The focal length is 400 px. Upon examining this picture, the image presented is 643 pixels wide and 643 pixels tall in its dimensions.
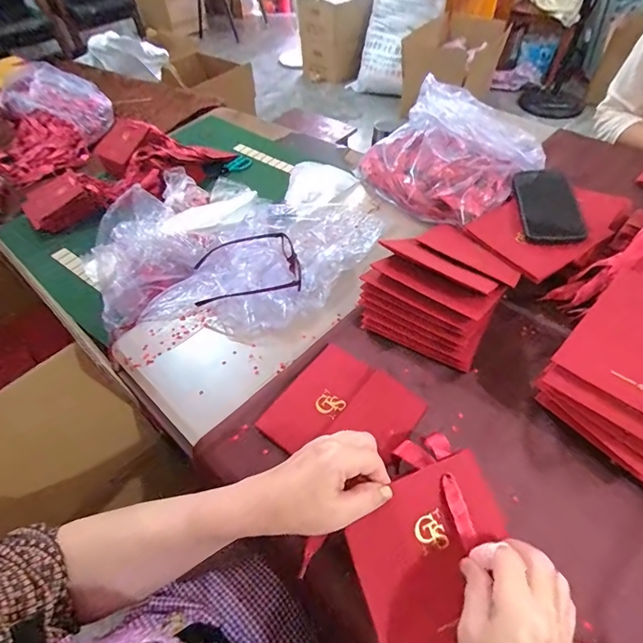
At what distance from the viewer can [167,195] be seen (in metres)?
1.065

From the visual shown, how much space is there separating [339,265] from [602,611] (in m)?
0.460

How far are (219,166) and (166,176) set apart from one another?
0.301 meters

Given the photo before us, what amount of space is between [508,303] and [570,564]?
0.317 metres

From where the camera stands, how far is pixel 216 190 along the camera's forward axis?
3.617 feet

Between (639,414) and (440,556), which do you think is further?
(639,414)

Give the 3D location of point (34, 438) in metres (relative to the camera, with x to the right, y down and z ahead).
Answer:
(-0.334, 0.136, 0.465)

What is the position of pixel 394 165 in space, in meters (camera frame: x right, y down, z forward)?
(0.127, -0.270, 0.690)

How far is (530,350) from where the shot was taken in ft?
1.643

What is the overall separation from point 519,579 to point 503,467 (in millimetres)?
130

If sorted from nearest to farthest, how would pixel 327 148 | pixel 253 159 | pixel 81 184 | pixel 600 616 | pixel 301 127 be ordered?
1. pixel 600 616
2. pixel 81 184
3. pixel 253 159
4. pixel 327 148
5. pixel 301 127

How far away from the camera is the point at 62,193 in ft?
3.708

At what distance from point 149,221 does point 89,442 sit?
13.78 inches

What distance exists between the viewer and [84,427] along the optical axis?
494 millimetres

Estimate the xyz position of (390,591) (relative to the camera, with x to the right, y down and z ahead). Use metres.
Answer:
(0.057, 0.220, 0.326)

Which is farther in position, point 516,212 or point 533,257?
point 516,212

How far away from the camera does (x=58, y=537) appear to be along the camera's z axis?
333 millimetres

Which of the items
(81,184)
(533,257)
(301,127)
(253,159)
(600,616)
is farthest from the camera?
(301,127)

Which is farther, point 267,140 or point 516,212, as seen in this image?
point 267,140

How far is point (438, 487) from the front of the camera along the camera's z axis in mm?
354

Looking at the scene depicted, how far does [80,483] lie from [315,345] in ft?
1.125

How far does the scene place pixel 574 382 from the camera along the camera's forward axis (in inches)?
16.19

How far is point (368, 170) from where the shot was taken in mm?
745
